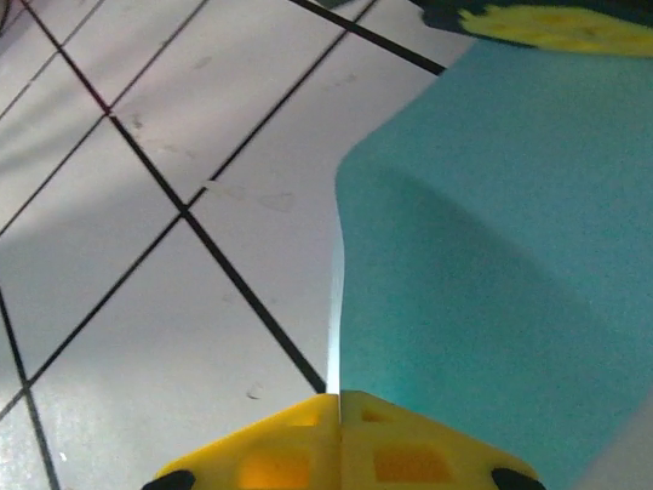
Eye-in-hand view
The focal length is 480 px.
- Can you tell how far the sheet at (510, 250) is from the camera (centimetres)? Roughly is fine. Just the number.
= 13
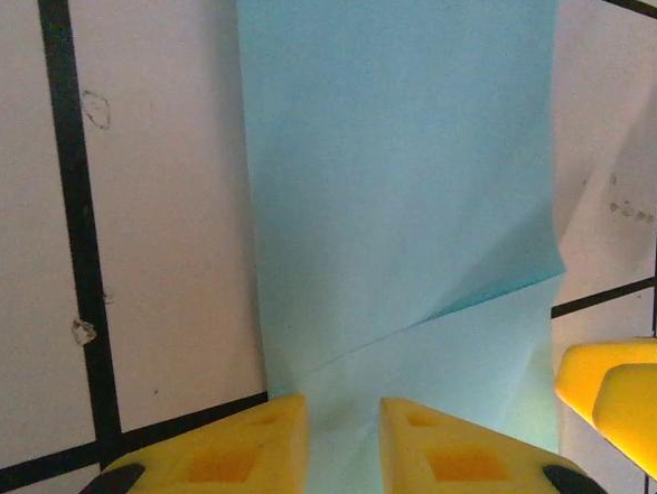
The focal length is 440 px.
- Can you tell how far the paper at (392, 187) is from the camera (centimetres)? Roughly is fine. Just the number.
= 10
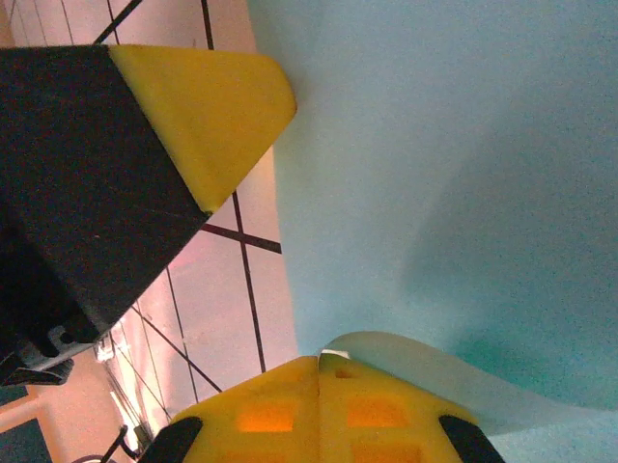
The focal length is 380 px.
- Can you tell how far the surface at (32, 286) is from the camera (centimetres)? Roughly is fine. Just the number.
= 8
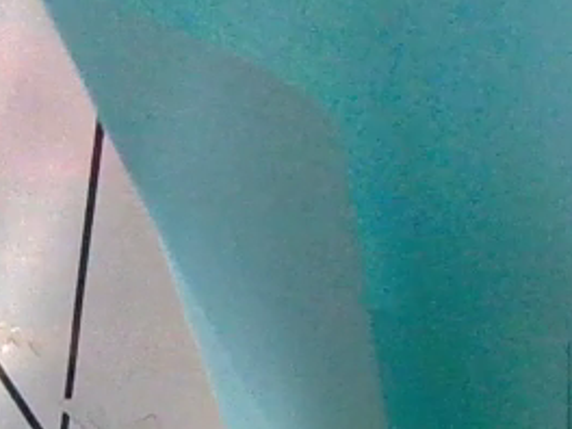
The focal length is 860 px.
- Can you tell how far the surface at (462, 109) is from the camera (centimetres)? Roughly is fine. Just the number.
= 9
